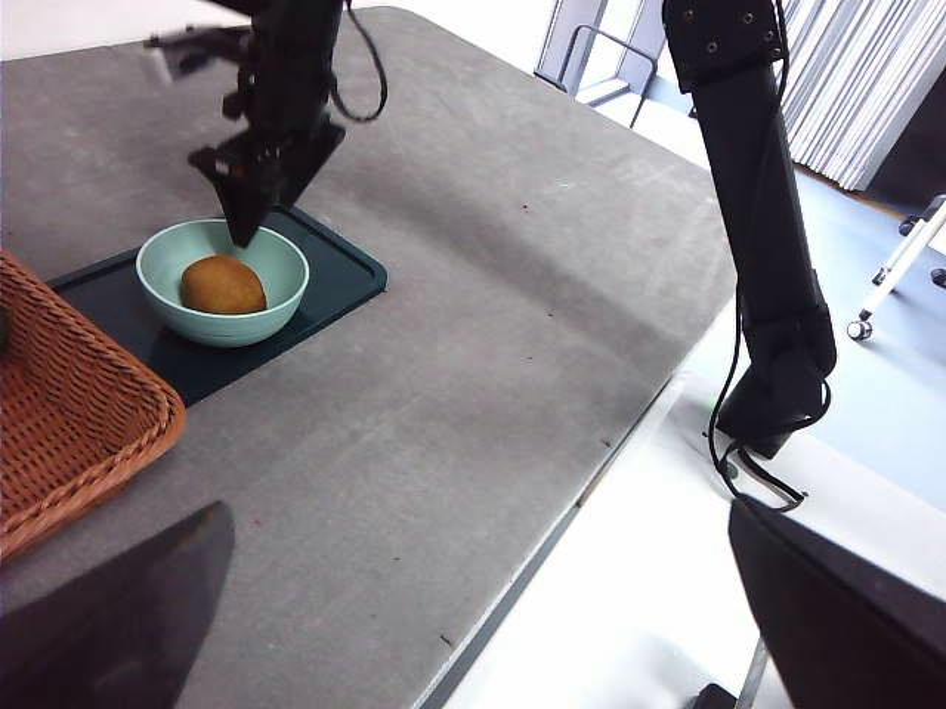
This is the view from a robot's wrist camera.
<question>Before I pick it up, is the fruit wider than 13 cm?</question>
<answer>No</answer>
